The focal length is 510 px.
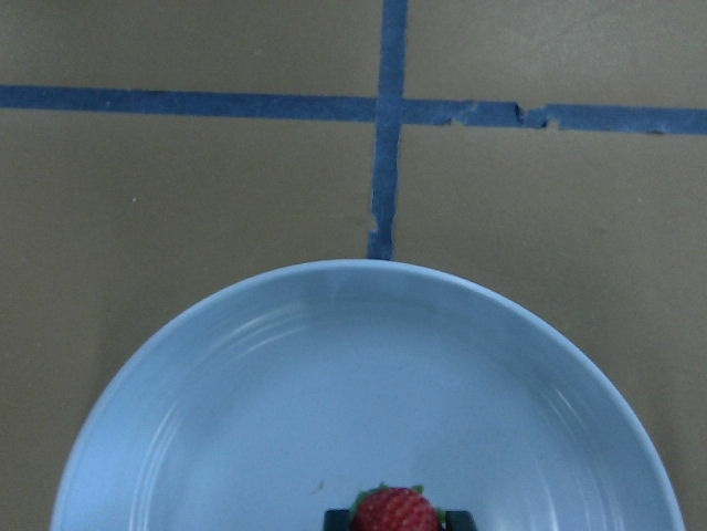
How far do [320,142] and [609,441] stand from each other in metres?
0.143

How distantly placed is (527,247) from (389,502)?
0.100 metres

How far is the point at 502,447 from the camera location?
177 millimetres

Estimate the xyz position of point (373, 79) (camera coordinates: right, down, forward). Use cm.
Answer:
(0.7, -7.1, 19.6)

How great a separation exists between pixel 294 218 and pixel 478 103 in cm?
8.2

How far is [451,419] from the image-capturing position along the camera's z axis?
180 millimetres

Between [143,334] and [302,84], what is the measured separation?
114mm

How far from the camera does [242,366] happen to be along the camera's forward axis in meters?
0.184

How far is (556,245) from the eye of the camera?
0.607ft

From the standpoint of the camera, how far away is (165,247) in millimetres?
198

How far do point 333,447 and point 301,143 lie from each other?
114 mm

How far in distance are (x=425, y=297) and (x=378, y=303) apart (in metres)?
0.017

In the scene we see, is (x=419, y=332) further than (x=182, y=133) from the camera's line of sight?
No

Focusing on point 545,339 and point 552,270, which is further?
point 552,270

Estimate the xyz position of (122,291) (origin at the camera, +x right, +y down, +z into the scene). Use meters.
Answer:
(-0.090, 0.011, 0.198)

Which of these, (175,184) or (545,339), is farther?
(175,184)

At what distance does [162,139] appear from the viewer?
7.91 inches

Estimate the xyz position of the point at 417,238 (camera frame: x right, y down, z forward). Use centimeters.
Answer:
(2.3, -0.9, 19.0)

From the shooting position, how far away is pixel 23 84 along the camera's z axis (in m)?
0.208

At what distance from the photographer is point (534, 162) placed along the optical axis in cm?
18.8

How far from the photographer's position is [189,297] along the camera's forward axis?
19.5 cm
